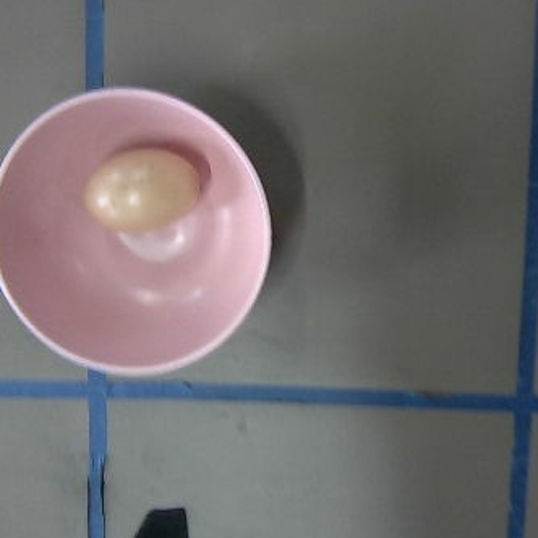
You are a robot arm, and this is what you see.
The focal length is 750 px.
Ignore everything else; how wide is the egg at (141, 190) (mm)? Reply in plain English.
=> The egg at (141, 190) is approximately 57 millimetres in width.
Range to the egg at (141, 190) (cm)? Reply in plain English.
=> In this image, the depth of the egg at (141, 190) is roughly 37.9 centimetres.
